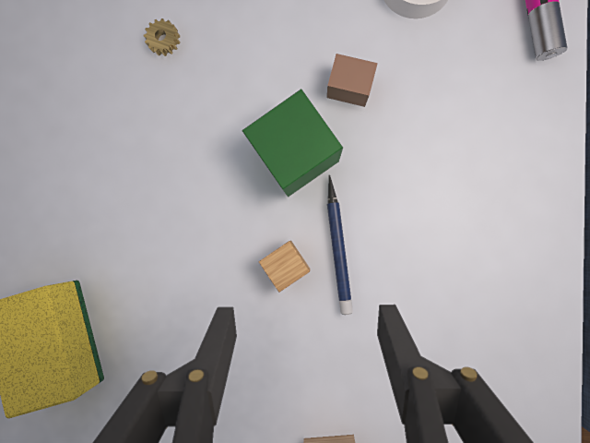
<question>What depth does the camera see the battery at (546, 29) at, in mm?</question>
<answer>I'd estimate 285 millimetres.</answer>
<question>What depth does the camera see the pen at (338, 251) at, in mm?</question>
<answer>I'd estimate 296 millimetres.</answer>
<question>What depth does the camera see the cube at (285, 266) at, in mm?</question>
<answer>I'd estimate 280 millimetres.</answer>
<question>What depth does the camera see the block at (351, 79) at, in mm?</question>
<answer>I'd estimate 286 millimetres.</answer>
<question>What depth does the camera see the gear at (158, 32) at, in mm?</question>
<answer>I'd estimate 317 millimetres.</answer>
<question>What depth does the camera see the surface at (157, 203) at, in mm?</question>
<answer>I'd estimate 317 millimetres.</answer>
